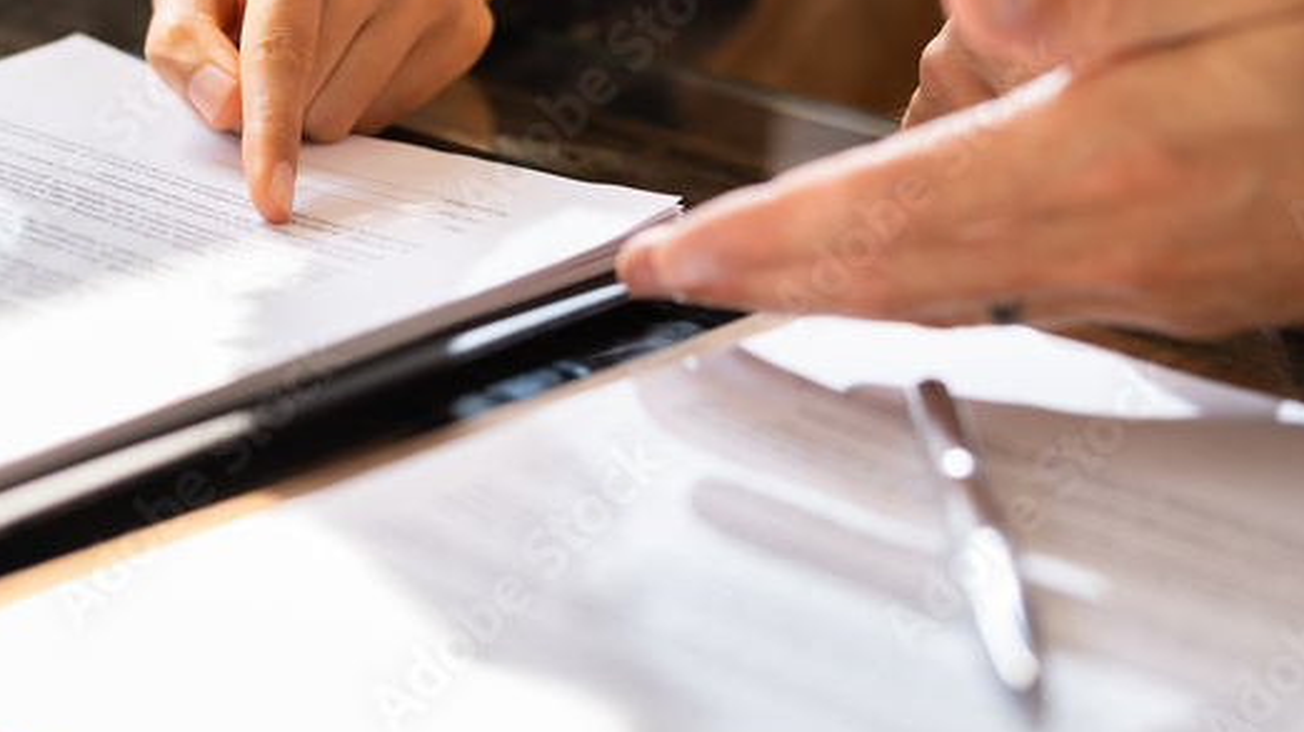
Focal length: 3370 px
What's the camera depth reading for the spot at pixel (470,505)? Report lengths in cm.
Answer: 71.9 cm from the camera.
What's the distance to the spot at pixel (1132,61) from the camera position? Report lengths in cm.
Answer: The camera is 74.8 cm from the spot at pixel (1132,61).
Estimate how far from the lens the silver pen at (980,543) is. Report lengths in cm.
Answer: 69.9 cm from the camera.
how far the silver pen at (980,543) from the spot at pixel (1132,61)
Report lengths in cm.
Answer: Close to 12.1 cm.
